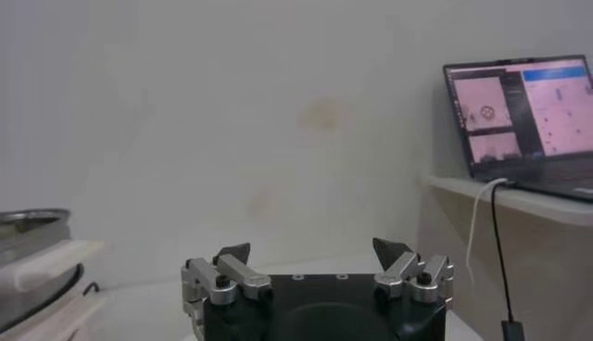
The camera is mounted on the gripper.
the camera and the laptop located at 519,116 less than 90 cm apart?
Yep.
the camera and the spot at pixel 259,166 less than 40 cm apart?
Nope.
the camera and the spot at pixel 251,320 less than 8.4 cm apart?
Nope.
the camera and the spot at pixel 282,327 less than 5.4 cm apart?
Nope.
